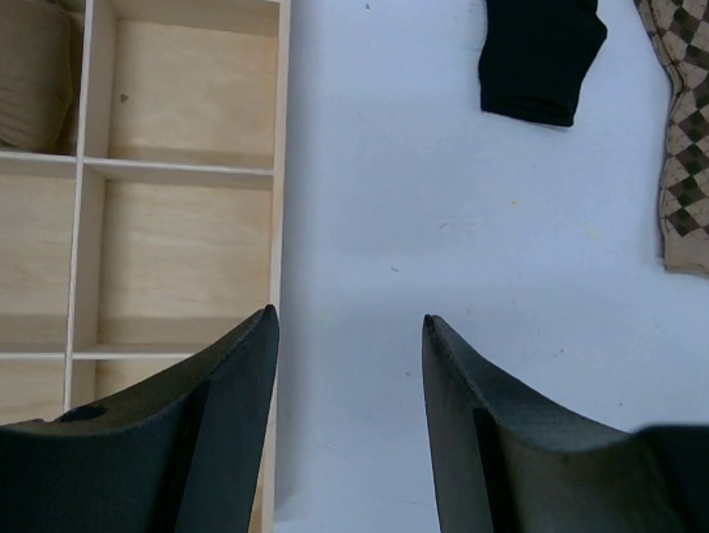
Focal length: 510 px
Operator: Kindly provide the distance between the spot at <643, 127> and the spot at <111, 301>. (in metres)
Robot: 0.424 m
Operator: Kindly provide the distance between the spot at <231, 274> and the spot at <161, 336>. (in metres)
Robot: 0.060 m
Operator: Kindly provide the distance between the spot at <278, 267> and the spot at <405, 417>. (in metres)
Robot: 0.146 m
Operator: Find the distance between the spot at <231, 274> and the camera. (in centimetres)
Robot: 34.5 cm from the camera.
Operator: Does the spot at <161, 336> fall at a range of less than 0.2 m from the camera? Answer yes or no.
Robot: no
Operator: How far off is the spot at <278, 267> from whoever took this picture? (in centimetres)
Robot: The camera is 30.8 cm from the spot at <278, 267>.
